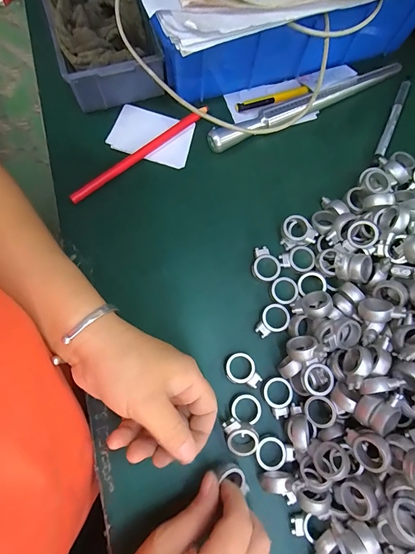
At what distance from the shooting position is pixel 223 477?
25.5 centimetres

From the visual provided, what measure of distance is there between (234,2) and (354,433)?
1.107ft

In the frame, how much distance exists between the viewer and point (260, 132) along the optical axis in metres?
0.346

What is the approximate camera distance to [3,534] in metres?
0.177

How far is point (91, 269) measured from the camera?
313 mm

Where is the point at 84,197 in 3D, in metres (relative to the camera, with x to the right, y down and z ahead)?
(-0.120, -0.078, 0.325)

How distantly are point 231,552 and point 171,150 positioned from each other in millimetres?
339

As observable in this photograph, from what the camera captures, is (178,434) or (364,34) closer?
(178,434)

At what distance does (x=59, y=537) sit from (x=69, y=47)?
1.260ft

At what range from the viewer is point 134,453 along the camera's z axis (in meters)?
0.232

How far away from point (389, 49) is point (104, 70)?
0.315 m

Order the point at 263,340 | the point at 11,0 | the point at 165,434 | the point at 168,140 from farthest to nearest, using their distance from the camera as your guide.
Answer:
the point at 11,0
the point at 168,140
the point at 263,340
the point at 165,434

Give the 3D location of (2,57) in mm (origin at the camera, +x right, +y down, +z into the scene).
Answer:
(-849, -906, 1367)

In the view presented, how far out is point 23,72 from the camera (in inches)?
52.34

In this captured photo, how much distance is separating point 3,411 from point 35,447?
1.44 inches

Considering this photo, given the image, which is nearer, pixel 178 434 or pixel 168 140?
pixel 178 434

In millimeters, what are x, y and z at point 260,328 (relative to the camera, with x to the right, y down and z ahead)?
(48, 47, 302)

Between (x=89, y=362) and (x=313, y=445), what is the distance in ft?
0.632

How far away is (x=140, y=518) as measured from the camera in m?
0.271

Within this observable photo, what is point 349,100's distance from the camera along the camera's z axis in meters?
0.368

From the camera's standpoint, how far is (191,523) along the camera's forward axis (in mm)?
232

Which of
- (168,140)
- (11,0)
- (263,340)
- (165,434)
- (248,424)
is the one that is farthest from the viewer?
(11,0)
